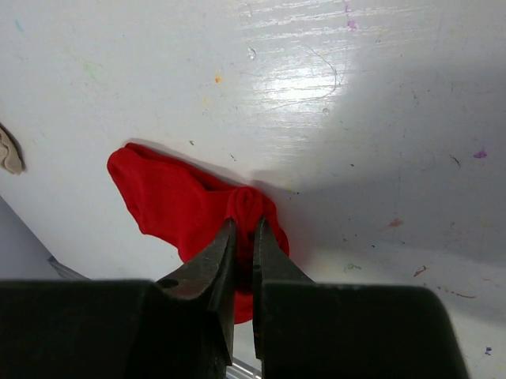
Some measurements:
Q1. Would nudging the red sock at pixel (178, 203) a little to the left in the camera's view make the gap between the red sock at pixel (178, 203) and the gripper larger or smaller?
A1. larger

Q2. With x set to the red sock at pixel (178, 203)'s center column, would img[:, x:] contain the beige sock at pixel (11, 162)'s center?
A2. no

Q3. Suppose the lens is sharp at the distance of the red sock at pixel (178, 203). Is the beige sock at pixel (11, 162) blurry from being in front of the focus or behind the focus?
A3. behind the focus

Q4. Rebuilding this photo as paper cutout layers, should the red sock at pixel (178, 203) be placed in front of the beige sock at pixel (11, 162)?
A4. yes

Q5. Which half of the picture would contain the beige sock at pixel (11, 162), right or left, after a flip that keeps the left and right edges where they are?
A5. left

